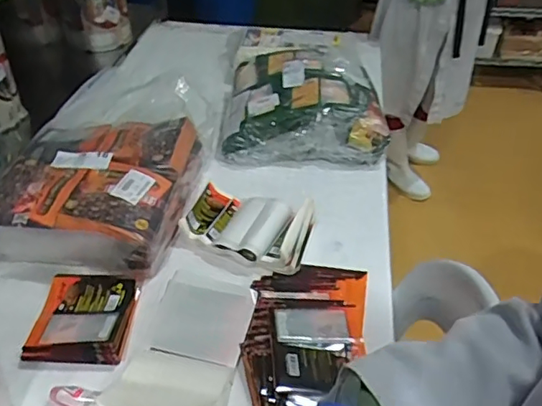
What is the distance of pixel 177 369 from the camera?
0.77 m

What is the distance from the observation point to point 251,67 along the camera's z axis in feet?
4.43

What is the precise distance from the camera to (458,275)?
863 millimetres

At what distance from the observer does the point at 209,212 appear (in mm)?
1057

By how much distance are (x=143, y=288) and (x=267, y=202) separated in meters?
0.28

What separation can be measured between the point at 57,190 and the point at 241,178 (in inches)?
15.29

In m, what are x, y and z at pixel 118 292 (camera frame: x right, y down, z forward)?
(-0.255, 0.149, 0.904)

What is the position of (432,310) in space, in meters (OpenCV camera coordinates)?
(0.274, 0.183, 0.924)

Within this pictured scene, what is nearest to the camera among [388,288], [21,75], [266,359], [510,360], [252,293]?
[510,360]

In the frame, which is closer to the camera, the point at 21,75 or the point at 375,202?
the point at 375,202

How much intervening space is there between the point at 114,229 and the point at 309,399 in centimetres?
40.2

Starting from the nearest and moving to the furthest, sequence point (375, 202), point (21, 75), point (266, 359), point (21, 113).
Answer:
point (266, 359), point (375, 202), point (21, 113), point (21, 75)

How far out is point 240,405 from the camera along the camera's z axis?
763 mm

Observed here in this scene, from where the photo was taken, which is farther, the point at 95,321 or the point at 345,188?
the point at 345,188

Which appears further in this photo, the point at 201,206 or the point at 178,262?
the point at 201,206

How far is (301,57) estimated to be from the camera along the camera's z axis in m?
1.35

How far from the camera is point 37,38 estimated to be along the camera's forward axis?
2.27 metres

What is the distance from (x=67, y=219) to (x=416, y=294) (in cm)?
59.3

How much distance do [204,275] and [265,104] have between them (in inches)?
18.66

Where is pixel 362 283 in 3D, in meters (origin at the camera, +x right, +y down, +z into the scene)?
(0.157, 0.138, 0.933)

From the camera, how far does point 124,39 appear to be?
235.5 centimetres

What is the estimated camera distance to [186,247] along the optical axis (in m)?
1.01

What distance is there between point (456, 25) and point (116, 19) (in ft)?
4.58
